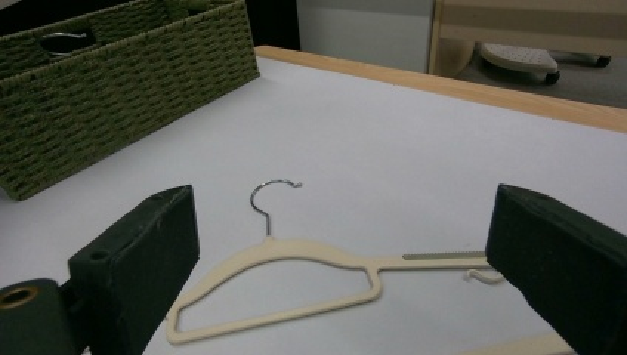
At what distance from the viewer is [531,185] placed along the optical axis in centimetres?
28.7

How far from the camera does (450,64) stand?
1.617 metres

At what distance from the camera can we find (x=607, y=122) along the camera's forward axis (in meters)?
0.373

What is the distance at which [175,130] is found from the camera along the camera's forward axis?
0.441 m

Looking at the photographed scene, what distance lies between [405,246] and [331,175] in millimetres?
110

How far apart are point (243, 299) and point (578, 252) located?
0.214 meters

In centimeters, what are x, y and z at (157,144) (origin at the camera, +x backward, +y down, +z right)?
(-42.0, -4.3, -20.4)

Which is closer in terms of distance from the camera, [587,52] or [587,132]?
[587,132]

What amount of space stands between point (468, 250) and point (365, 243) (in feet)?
0.254

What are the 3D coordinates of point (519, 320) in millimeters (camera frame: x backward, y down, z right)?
(-201, 90, 131)

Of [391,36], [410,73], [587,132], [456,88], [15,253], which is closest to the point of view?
[15,253]

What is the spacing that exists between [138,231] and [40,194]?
40.6 centimetres

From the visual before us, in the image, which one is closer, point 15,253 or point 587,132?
point 15,253

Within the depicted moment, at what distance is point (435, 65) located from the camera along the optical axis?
1477 mm

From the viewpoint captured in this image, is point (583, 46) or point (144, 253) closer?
point (144, 253)

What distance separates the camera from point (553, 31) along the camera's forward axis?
1134mm

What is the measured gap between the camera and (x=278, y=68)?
57.2 cm

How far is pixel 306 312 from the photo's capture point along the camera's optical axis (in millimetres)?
221

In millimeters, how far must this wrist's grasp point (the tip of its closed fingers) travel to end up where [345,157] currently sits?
243

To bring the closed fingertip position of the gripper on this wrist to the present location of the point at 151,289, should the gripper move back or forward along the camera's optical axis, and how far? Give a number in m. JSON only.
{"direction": "back", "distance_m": 0.045}

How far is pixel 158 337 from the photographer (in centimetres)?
21.8

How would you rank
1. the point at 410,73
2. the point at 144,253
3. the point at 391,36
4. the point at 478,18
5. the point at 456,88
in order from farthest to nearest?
the point at 391,36 > the point at 478,18 > the point at 410,73 > the point at 456,88 > the point at 144,253

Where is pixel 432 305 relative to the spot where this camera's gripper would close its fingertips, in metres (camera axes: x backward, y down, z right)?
(-0.103, 0.080, 0.072)

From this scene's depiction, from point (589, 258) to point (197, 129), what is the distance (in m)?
0.437

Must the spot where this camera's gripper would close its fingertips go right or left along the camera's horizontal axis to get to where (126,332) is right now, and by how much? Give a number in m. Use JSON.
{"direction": "left", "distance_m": 0.044}

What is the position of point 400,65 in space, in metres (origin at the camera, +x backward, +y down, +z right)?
(-1.544, -0.536, 0.419)

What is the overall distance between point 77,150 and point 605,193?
54.2 cm
